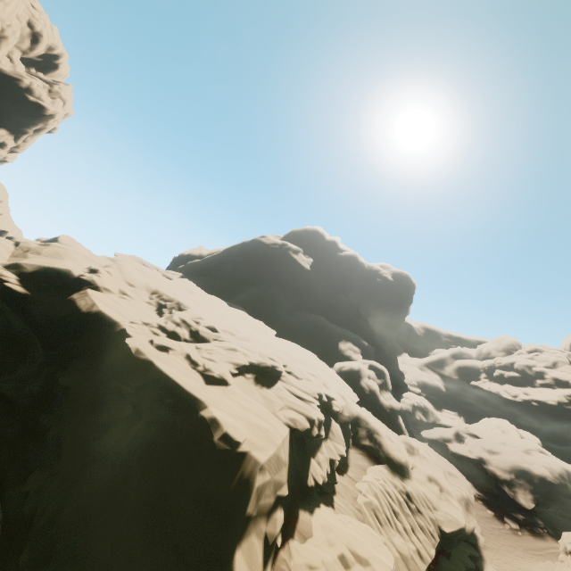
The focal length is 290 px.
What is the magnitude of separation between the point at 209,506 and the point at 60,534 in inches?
184

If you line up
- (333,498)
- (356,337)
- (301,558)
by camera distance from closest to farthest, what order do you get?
(301,558) → (333,498) → (356,337)

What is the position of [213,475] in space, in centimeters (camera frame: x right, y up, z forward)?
(-265, -702, 1052)

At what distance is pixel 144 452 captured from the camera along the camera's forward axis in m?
10.7

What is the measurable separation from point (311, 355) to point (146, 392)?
64.8ft

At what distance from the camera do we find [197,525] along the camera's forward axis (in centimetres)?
965

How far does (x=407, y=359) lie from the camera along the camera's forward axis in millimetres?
78125

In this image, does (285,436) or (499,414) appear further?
(499,414)

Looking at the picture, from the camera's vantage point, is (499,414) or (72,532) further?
(499,414)

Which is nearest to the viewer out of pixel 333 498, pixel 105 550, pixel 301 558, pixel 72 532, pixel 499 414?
pixel 105 550

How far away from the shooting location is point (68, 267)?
17.3m

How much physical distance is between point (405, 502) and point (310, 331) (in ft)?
92.0

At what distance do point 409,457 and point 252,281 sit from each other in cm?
3597

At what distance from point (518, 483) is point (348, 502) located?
1078 inches

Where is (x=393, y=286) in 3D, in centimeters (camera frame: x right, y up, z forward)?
(2397, -30, 6312)

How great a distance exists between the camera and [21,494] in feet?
35.7

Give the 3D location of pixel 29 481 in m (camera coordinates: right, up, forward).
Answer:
(-9.96, -7.63, 11.12)

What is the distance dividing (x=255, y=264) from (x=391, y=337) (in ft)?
107

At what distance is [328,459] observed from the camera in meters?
16.9

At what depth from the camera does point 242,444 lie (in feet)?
37.7

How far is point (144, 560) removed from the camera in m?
8.66

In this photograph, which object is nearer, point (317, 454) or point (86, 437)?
point (86, 437)

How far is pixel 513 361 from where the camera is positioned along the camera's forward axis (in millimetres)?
59906
